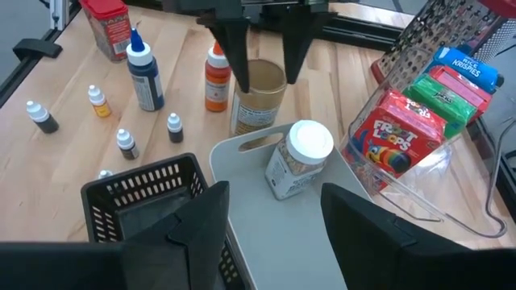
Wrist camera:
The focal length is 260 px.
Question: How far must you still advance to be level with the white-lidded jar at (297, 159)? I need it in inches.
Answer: 5.4 inches or so.

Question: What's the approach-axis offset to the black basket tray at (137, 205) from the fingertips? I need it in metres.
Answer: 0.158 metres in the pointing direction.

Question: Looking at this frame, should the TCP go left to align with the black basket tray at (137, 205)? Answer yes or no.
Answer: Yes

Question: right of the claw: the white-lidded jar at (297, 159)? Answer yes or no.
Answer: Yes

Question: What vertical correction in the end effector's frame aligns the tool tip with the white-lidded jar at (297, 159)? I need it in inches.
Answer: Move the gripper 1.8 inches down.

